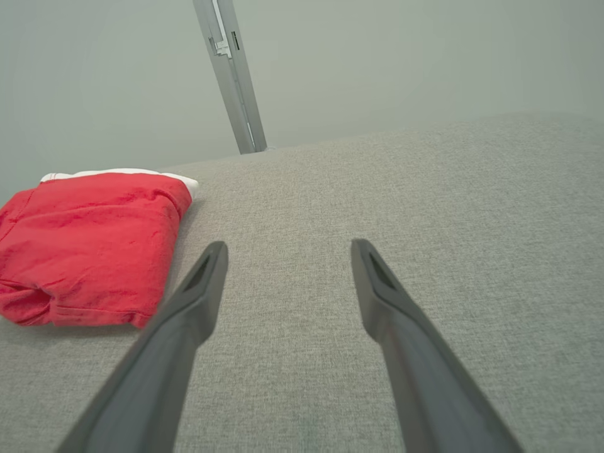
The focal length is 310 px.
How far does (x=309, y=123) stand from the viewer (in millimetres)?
746

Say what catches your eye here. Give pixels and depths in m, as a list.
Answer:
- pale wall (441, 56): 0.657 m
- metal post (231, 75): 0.681 m
- folded red garment (77, 252): 0.214 m
- grey fabric worktop (472, 208): 0.264 m

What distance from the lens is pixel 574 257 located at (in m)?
0.213

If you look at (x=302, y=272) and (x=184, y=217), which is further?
(x=184, y=217)

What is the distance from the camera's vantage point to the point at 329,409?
6.43 inches

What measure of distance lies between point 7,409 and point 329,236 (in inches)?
10.10

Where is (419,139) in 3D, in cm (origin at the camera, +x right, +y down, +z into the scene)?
(14.5, -10.7, 39.4)

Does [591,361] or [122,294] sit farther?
[122,294]

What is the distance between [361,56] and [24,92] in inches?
31.66

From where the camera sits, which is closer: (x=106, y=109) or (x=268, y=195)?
(x=268, y=195)

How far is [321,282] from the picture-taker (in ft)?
0.734

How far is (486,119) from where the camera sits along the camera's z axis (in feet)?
1.376

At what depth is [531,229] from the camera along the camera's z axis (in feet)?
0.780

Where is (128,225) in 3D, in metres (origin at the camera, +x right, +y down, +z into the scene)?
(-0.142, -0.001, 0.243)

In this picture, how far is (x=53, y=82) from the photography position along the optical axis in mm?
681

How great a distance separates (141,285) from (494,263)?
24.3cm

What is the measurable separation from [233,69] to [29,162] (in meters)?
0.648

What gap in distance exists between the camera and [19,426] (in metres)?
0.175
